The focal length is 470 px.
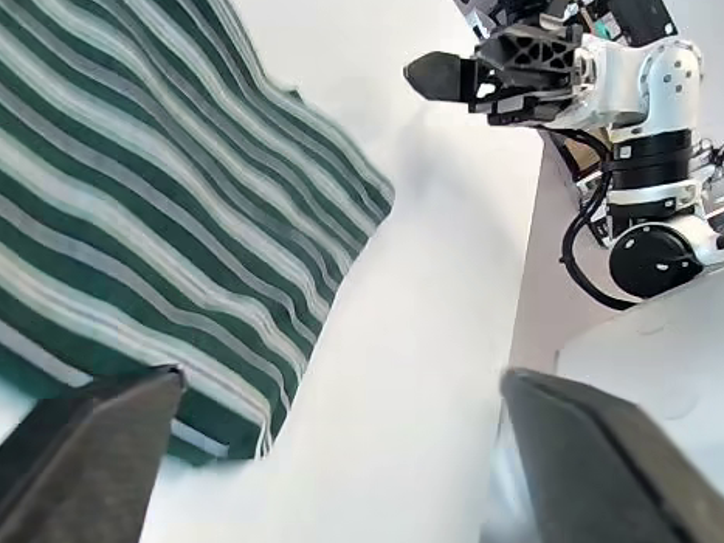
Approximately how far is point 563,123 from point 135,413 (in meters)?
0.39

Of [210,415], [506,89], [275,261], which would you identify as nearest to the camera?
[210,415]

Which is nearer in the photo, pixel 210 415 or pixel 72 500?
pixel 72 500

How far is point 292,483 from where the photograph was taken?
0.19 meters

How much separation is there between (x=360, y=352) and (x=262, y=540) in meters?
0.12

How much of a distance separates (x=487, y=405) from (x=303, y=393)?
181 millimetres

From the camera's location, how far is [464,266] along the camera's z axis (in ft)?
1.37

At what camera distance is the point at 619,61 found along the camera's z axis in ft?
1.29

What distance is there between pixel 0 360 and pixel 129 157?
0.09m

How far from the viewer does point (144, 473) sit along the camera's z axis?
0.07 metres

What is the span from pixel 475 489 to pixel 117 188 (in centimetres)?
26.0

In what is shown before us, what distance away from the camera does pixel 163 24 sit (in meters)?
0.25

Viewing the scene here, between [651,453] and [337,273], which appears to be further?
[337,273]

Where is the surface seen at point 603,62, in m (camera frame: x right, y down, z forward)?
(0.176, -0.151, 0.382)

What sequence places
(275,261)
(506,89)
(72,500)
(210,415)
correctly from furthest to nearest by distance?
1. (506,89)
2. (275,261)
3. (210,415)
4. (72,500)

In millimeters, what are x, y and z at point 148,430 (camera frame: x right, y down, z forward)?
(-36, 27, 75)

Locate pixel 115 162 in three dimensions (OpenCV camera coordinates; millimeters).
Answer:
(-97, -43, 185)

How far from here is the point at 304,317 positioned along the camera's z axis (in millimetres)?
235

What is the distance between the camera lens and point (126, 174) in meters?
0.19

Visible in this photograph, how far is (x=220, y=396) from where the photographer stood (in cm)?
17.3

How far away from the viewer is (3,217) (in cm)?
14.9

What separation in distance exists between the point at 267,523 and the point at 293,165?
0.20 meters
